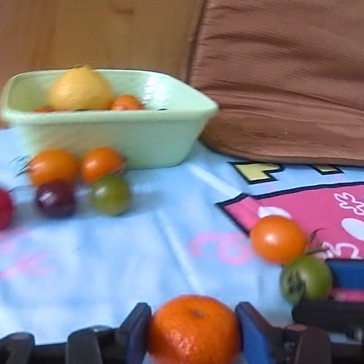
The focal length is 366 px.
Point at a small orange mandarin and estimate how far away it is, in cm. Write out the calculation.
Position in the image: (194, 338)
Opposite edges: (149, 339), (240, 339)
Apparent size = 240 − 149 = 91 px
Real size ≈ 3.5 cm
Distance = focal length × real size ÷ apparent size = 366 × 3.5 ÷ 91 = 14.1 cm
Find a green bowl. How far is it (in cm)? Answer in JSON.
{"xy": [111, 128], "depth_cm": 24.7}
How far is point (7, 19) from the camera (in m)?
0.297
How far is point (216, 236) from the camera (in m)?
0.231
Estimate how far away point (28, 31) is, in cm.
31.7
